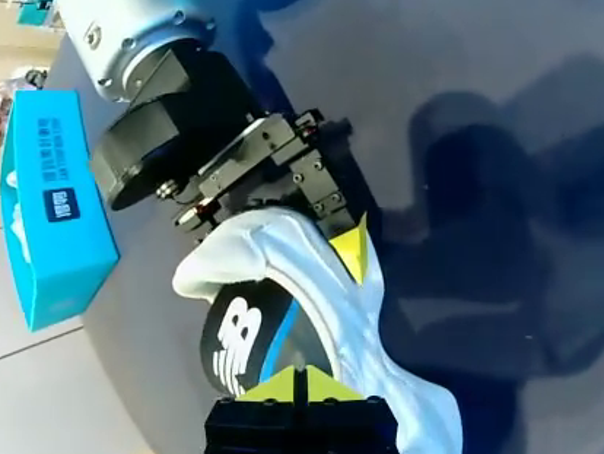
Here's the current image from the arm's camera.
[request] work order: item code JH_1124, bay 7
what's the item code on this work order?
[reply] the item code is JH_1124.
[request] Camera distance of the table near (x=537, y=67)? No need to be exact.
[reply] 14 cm
[request] What is the depth value of pixel (x=289, y=219)? No need to be exact.
[reply] 17 cm
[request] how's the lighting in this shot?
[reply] bright, with strong dark shadows
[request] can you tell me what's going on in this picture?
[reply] a robot arm's gripper is holding a white shoe over a dark table, with another gripper at the bottom edge and a blue box off to the left.
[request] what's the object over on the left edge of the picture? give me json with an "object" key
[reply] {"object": "blue box"}
[request] What's the camera depth reading for the insole near (x=247, y=346)? No need to be exact.
[reply] 14 cm
[request] Along the viewing direction, how far away is pixel (x=117, y=419)? No need to be exact.
[reply] 128 cm
